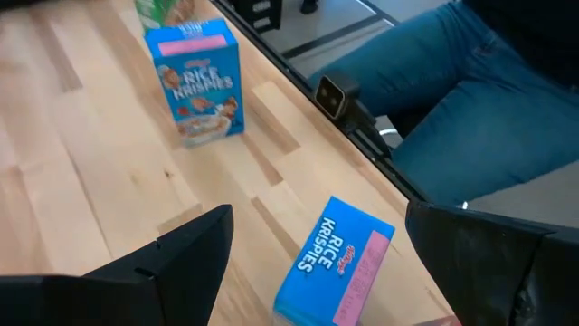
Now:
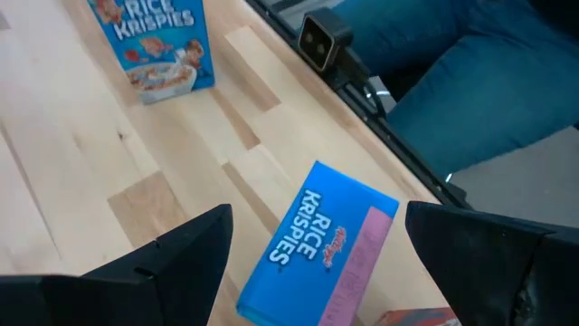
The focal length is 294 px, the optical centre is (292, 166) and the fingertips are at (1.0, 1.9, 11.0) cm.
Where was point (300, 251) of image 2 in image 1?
[320, 262]
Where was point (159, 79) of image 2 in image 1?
[201, 127]
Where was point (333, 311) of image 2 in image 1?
[345, 307]
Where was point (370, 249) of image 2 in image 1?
[373, 262]
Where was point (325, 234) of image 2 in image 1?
[338, 251]
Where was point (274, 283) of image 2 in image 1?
[302, 285]
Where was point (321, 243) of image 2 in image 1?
[336, 256]
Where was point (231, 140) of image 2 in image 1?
[258, 178]
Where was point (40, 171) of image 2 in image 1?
[104, 204]
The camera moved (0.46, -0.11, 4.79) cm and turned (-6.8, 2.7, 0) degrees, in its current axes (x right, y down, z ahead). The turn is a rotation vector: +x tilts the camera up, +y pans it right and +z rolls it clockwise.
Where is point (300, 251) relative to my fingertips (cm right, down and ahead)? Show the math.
Same point in image 1: (320, 262)
Lens distortion: small
Corrected for the turn = (320, 262) rotated by (6.8, -2.7, 0) degrees = (305, 224)
Parallax in y = 224 - 251 = -27 px
Pixels from centre = 224 - 166 = 58 px
Depth = (focal length * move down - pixels from centre * move ahead) / parallax = (294 * (-0.11) - 58 * 4.79) / (-27) = (-32.34 - 277.82) / (-27) = -310.16 / (-27) = 11.5 cm
Right of the camera = (x - centre x) * depth / focal length = (300 - 292) * 11.5 / 294 = 0.3 cm
Down from the camera = (y - centre y) * depth / focal length = (251 - 166) * 11.5 / 294 = 3.3 cm
From the fingertips = (right, down, depth) - fingertips = (0.3, 3.3, 11.5) - (1.0, 1.9, 11.0) = (-0.7, 1.4, 0.5) cm
Between the fingers? maybe
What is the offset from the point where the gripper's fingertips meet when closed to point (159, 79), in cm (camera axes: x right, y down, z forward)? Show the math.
Same point in image 1: (201, 127)
Lens distortion: small
Corrected for the turn = (201, 127) rotated by (6.8, -2.7, 0) degrees = (183, 90)
Parallax in x = 183 - 159 = 24 px
Pixels from centre = 183 - 292 = -109 px
Depth = (focal length * move right - pixels from centre * move ahead) / parallax = (294 * 0.46 - (-109) * 4.79) / 24 = (135.24 - (-522.11)) / 24 = 657.35 / 24 = 27.4 cm
Right of the camera = (x - centre x) * depth / focal length = (159 - 292) * 27.4 / 294 = -12.4 cm
Down from the camera = (y - centre y) * depth / focal length = (79 - 166) * 27.4 / 294 = -8.1 cm
From the fingertips = (right, down, depth) - fingertips = (-12.4, -8.1, 27.4) - (1.0, 1.9, 11.0) = (-13.4, -10.0, 16.4) cm
Between the fingers? no
